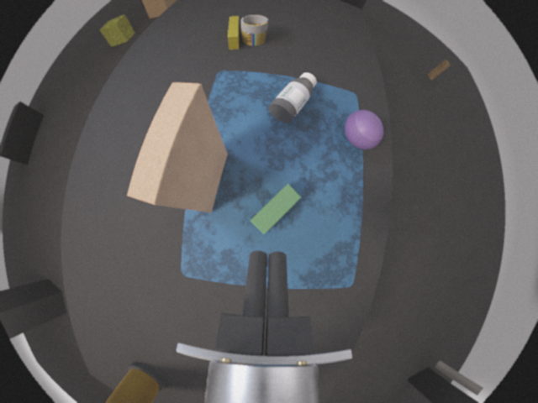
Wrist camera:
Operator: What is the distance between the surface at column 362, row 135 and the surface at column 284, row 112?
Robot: Approximately 12.3 cm.
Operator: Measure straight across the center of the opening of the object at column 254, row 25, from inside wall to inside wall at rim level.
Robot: Approximately 4.9 cm.
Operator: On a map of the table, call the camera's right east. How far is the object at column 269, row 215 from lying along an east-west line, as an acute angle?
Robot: Approximately 45 deg.
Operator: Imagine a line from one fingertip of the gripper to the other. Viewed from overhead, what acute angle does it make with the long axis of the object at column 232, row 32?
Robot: Approximately 83 deg.
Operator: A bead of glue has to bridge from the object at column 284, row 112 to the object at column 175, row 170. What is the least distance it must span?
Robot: Approximately 9.6 cm.
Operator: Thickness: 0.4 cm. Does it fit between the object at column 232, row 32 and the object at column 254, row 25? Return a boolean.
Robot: True
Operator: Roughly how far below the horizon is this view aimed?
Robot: Approximately 83 deg.
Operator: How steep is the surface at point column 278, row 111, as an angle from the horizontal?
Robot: Approximately 90 deg.
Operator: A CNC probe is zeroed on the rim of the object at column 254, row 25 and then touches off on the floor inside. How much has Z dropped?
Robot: Approximately 5.6 cm.
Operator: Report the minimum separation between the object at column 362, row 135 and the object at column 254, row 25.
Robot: Approximately 25.3 cm.
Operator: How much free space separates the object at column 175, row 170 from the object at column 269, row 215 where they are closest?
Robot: Approximately 5.8 cm.
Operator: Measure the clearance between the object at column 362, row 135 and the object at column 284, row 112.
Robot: Approximately 7.2 cm.
